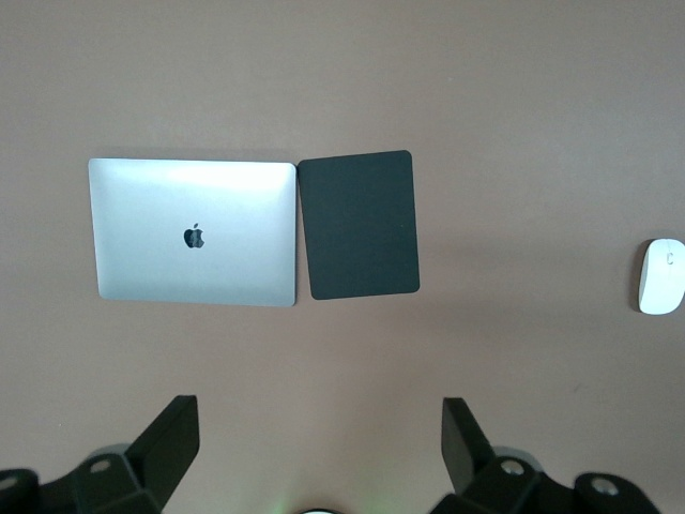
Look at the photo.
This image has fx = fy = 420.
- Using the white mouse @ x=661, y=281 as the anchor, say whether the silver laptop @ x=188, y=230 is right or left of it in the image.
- Left
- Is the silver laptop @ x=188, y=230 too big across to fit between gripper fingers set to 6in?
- Yes
